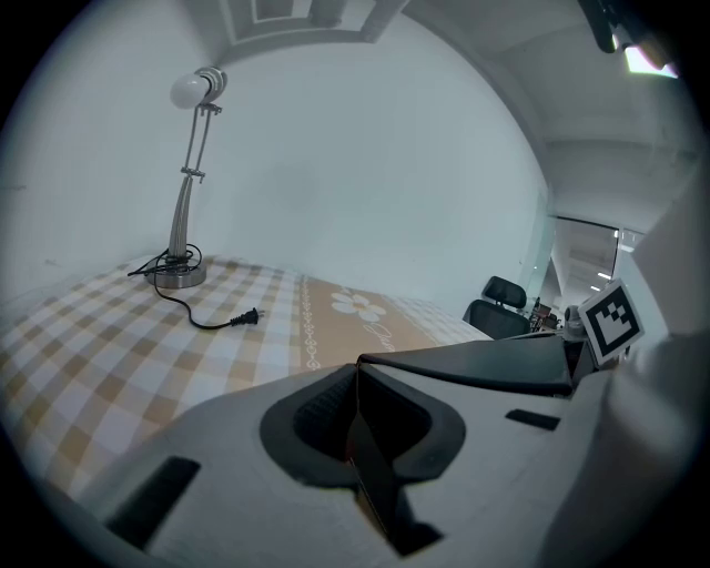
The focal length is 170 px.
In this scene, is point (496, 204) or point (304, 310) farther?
point (496, 204)

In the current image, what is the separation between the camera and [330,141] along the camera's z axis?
1.538ft

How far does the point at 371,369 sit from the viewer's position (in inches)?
3.78

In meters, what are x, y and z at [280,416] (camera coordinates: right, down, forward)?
(-0.027, 0.049, 0.049)

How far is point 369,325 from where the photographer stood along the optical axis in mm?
393

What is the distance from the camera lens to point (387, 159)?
54.8 cm

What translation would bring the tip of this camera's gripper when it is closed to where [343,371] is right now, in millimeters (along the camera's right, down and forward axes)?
(-15, 1, -14)

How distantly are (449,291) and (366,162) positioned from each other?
2.553ft

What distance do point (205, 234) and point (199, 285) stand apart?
0.813ft

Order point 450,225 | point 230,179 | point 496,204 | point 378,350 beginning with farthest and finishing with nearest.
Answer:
point 496,204 → point 450,225 → point 230,179 → point 378,350

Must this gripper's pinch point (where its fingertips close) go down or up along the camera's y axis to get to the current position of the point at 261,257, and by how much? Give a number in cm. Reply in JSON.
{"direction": "up", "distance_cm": 13.8}

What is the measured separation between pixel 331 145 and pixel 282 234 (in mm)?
350

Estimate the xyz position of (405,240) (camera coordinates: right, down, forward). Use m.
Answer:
(0.216, -0.181, 0.680)

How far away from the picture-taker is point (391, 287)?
731 millimetres

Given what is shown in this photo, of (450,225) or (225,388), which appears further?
(450,225)

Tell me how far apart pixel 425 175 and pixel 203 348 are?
87.1cm

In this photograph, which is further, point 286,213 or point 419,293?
point 419,293

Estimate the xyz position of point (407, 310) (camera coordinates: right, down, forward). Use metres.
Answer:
(0.195, 0.100, 0.592)

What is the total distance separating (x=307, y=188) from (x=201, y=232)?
0.39m

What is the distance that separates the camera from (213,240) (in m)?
0.45

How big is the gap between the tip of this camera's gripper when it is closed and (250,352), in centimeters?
18.4

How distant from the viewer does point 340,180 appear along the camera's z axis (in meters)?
0.53

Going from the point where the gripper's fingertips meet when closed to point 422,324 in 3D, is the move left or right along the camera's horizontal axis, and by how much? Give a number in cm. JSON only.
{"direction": "right", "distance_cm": 20.4}

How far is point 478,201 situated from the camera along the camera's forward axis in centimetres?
76.3

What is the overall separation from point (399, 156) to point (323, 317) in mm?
657

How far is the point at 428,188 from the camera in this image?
640 millimetres

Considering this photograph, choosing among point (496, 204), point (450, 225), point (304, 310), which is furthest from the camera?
point (496, 204)
